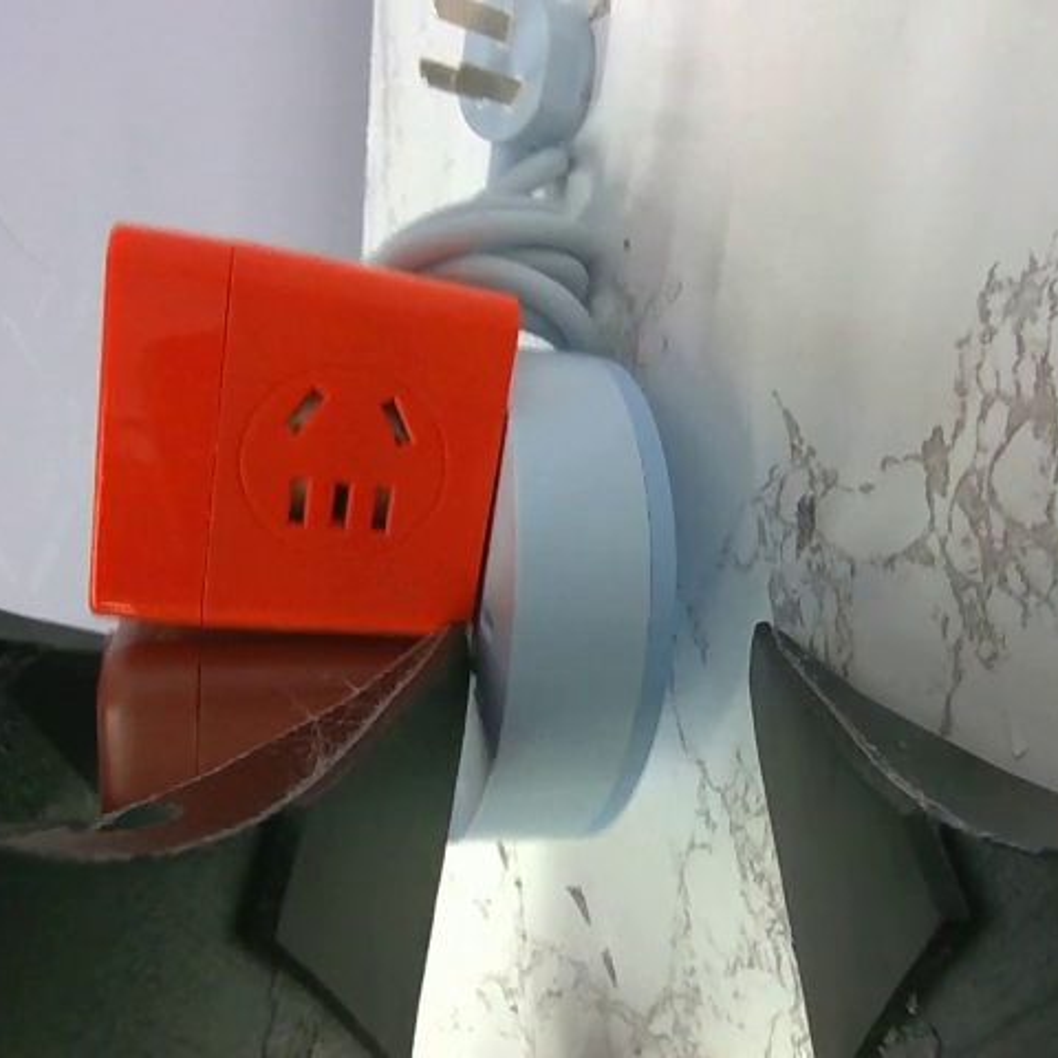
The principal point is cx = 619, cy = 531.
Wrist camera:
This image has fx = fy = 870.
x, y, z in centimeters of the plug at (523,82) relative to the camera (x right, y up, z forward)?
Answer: [-2.5, 11.5, 21.9]
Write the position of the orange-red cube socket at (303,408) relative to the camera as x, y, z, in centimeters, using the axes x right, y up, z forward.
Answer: [-5.0, 1.9, 13.6]
